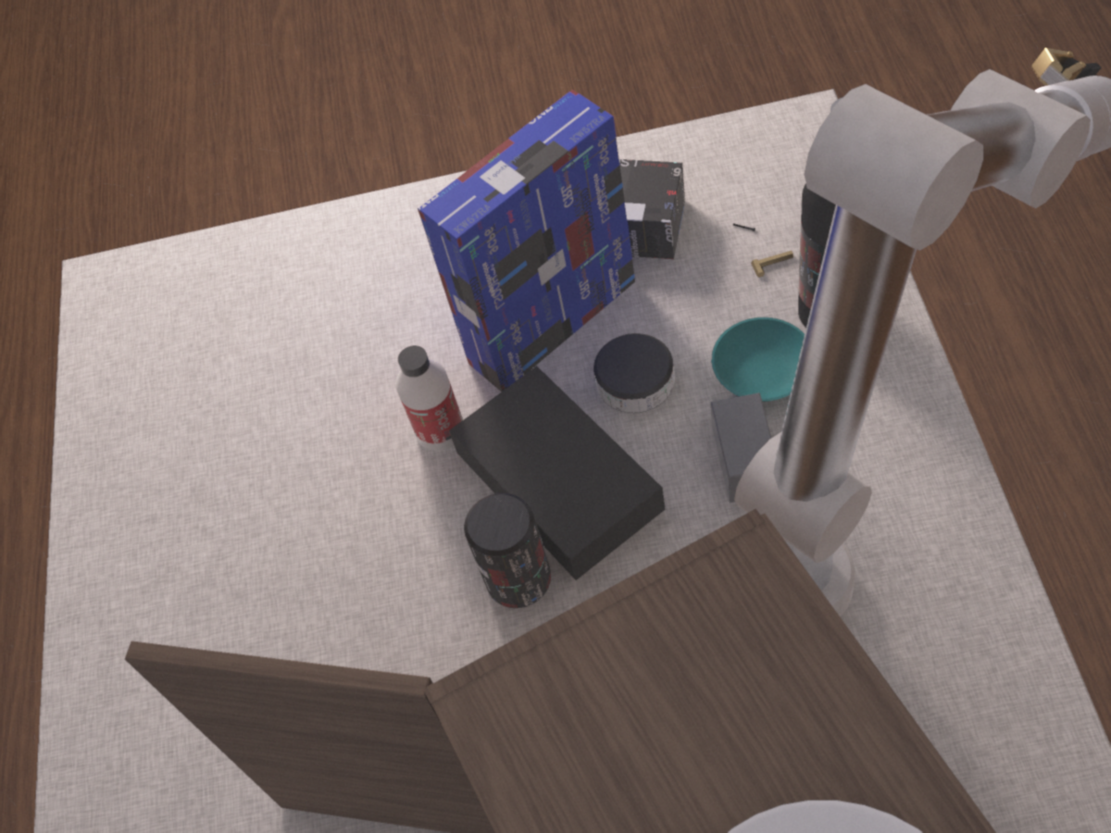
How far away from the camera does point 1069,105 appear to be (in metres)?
1.06

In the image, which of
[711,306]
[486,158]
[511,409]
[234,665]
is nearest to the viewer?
[234,665]

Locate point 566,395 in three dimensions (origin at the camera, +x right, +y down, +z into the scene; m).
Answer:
(0.011, -0.022, 1.369)

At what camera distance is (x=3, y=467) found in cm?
258.2

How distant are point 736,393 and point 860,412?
0.36 meters

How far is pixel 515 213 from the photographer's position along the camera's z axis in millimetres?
1262

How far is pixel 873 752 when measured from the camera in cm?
81.4

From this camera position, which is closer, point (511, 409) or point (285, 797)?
point (285, 797)

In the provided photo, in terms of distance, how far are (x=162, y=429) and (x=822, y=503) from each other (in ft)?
2.53

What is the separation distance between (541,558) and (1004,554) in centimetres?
44.3

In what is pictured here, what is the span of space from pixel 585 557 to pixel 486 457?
0.489ft

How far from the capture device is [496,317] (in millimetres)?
1343

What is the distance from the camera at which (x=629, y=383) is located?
138.2cm

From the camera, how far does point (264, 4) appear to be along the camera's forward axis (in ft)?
10.64

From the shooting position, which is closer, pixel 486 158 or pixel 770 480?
pixel 770 480

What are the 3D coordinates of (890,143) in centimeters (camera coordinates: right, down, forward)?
(21.2, -17.3, 83.6)

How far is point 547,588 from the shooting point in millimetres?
1298
